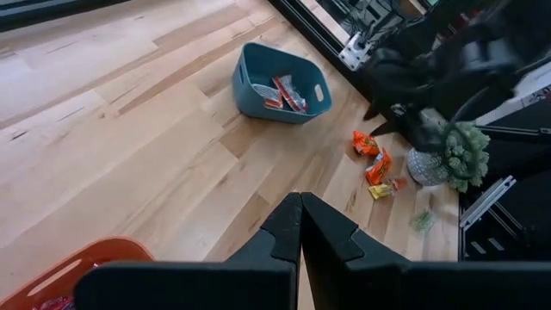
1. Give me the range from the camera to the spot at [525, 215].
Approximately 73.6 cm.
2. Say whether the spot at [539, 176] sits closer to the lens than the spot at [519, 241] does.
Yes.
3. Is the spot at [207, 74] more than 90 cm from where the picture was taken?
No.
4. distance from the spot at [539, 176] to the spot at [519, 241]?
Approximately 23.6 cm.
